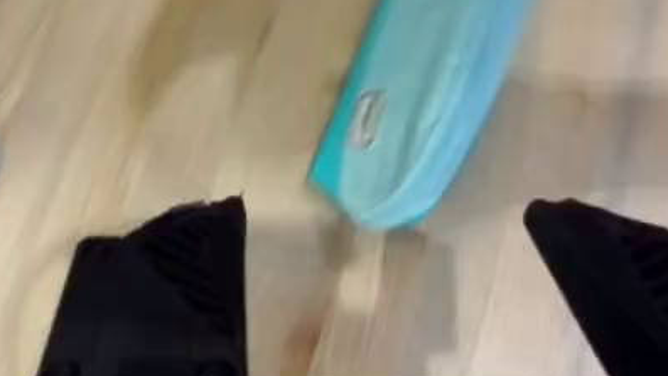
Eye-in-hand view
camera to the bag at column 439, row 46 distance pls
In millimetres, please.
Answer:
317 mm.
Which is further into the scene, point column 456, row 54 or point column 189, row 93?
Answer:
Point column 189, row 93.
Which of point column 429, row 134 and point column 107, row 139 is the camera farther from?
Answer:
Point column 107, row 139.
